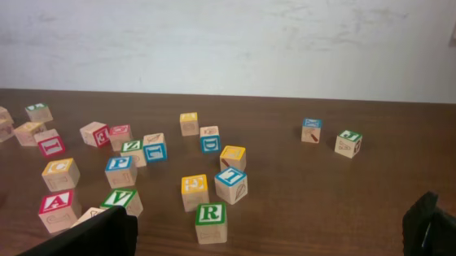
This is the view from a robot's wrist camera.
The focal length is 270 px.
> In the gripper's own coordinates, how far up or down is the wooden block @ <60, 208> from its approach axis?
The up/down move of the end effector in its own frame that lines it up with the wooden block @ <60, 208> is 0.131 metres down.
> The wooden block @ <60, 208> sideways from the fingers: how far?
Taken left-right from the claw, the wooden block @ <60, 208> is located 0.218 metres left.
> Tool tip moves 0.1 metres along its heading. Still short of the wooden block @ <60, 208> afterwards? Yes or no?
Yes
